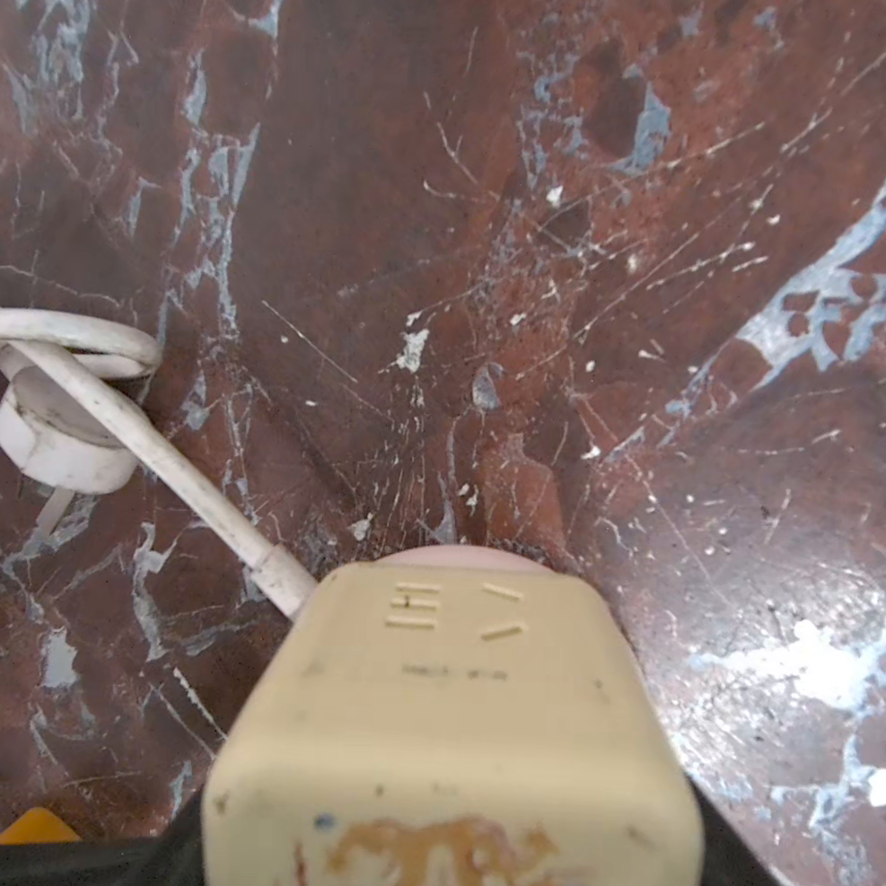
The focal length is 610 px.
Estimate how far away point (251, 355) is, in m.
0.177
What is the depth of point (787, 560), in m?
0.150
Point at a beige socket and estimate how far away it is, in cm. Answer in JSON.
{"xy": [450, 810], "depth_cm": 6.7}
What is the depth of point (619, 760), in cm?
6.9
